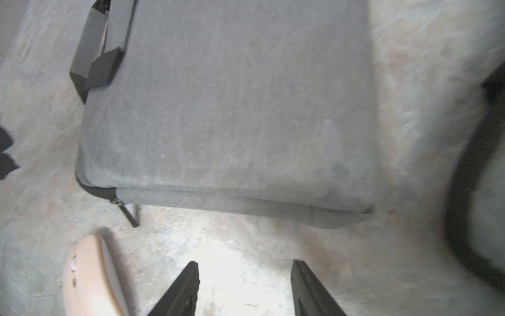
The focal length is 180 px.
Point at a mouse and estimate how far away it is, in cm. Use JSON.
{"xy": [93, 295], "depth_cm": 17.1}
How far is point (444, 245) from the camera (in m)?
0.12
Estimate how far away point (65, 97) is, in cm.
28.3
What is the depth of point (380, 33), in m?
0.16
